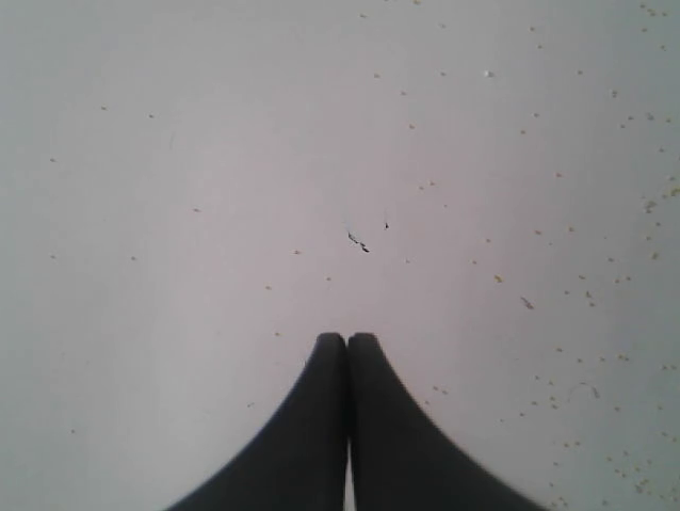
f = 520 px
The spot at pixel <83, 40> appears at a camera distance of 26.9 centimeters.
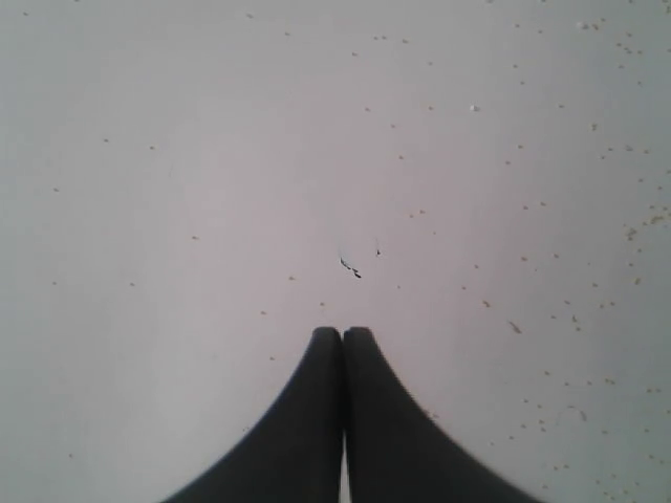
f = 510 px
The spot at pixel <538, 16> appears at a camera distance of 26.8 centimeters.
